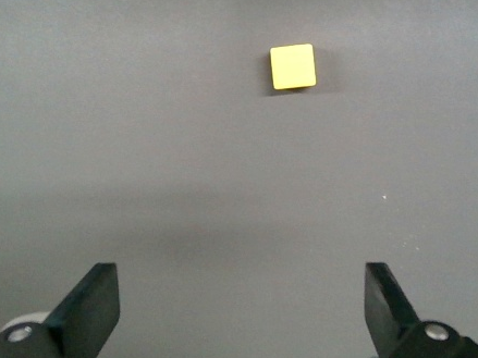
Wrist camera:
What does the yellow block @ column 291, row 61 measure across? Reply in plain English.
In reality, the yellow block @ column 291, row 61 is 4.9 cm wide.

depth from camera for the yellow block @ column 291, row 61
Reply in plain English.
The camera is separated from the yellow block @ column 291, row 61 by 49.6 cm.

